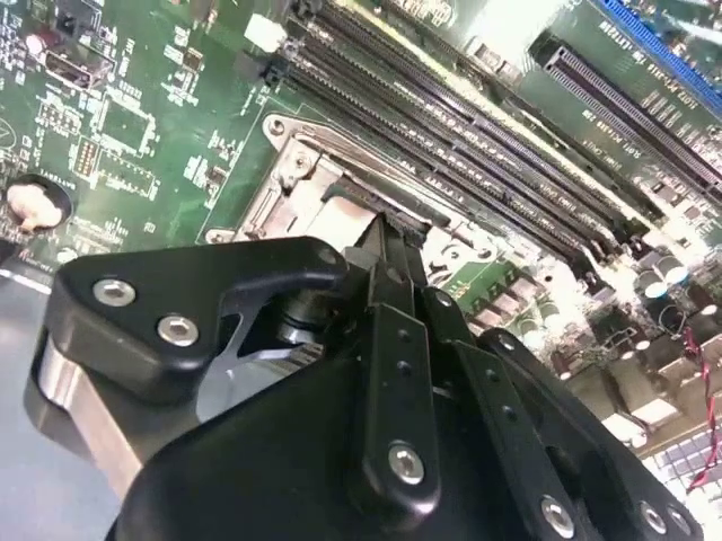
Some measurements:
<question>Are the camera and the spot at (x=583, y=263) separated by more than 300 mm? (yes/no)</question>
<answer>no</answer>
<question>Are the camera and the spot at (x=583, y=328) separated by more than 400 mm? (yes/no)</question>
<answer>no</answer>
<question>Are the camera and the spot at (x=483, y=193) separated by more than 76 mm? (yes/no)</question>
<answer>yes</answer>
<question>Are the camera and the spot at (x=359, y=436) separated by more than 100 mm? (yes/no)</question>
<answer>no</answer>
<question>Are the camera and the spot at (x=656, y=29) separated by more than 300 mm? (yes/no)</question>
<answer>no</answer>
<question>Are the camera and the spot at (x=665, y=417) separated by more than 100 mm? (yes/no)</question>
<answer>yes</answer>
